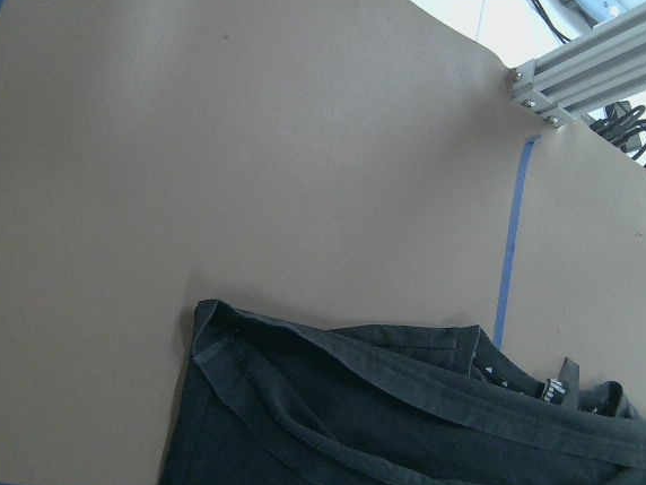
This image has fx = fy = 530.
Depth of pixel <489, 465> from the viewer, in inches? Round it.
16 inches
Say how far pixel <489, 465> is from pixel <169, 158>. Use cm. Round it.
32 centimetres
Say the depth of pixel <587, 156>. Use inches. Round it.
20 inches
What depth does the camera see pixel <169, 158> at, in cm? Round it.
31 centimetres
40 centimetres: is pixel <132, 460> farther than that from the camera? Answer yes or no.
no
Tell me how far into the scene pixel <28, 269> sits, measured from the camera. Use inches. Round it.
11 inches
